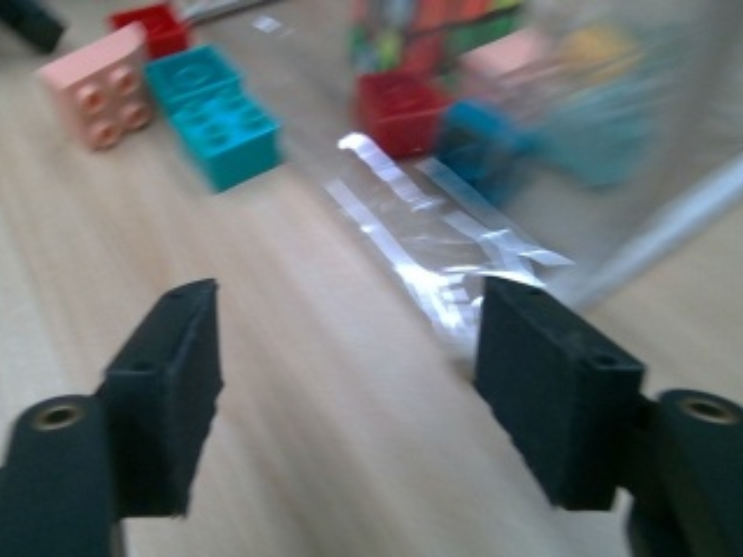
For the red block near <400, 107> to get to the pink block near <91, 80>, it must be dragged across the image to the left.
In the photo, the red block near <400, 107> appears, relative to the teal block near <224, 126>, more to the right.
